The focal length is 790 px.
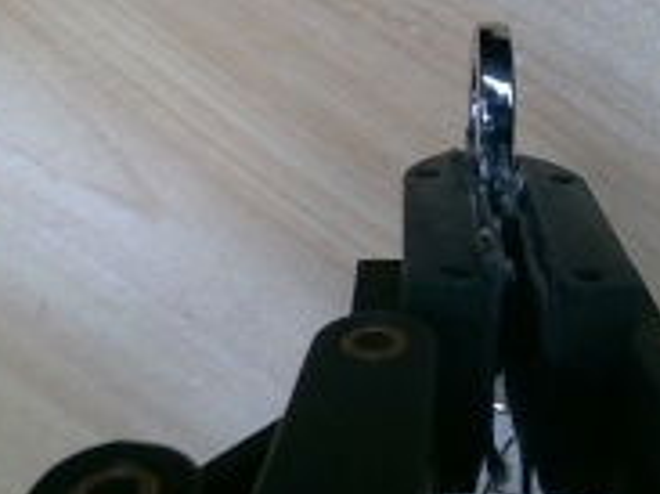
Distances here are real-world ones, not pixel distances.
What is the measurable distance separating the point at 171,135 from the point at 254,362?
46 mm

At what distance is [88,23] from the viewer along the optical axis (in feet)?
0.509

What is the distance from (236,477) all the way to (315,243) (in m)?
0.084

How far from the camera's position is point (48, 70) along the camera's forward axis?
15.7 cm

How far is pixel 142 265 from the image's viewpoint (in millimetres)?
157

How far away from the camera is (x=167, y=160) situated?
0.154 metres

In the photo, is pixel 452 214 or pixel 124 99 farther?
pixel 124 99

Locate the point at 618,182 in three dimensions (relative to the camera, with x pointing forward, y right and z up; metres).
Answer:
(0.141, 0.054, 0.012)

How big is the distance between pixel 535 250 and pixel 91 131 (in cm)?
10.0

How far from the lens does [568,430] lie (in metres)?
0.079

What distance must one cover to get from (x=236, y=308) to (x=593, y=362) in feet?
0.291

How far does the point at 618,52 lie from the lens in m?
0.140

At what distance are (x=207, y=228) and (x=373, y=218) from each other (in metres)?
0.032

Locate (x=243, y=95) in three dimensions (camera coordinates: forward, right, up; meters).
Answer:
(0.151, -0.016, 0.029)

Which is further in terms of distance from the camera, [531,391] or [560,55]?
[560,55]

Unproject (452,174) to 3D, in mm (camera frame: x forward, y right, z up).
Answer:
(108, 17, 10)

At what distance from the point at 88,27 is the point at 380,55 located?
0.057 meters

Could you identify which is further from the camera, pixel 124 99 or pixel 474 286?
pixel 124 99

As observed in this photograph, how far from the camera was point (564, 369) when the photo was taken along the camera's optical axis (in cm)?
7.8

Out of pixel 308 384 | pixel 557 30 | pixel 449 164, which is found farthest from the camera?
pixel 557 30

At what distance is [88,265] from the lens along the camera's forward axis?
6.23 inches

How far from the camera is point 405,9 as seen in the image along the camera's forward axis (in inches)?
5.72

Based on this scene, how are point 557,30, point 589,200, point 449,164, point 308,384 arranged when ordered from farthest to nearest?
point 557,30 > point 449,164 > point 589,200 > point 308,384
